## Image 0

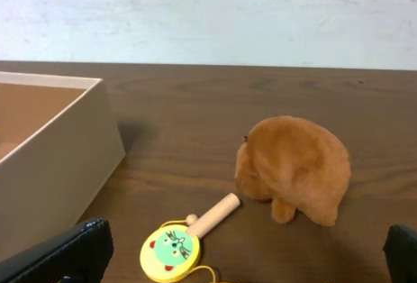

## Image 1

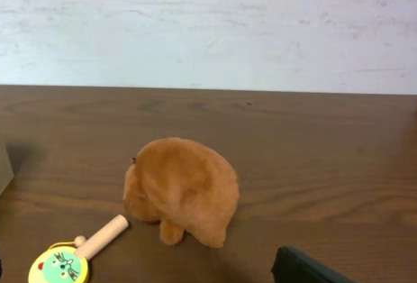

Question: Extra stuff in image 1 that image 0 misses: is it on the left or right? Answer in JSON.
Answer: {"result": "right"}

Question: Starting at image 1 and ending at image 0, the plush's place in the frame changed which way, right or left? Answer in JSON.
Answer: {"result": "right"}

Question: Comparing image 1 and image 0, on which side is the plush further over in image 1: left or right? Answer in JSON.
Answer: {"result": "left"}

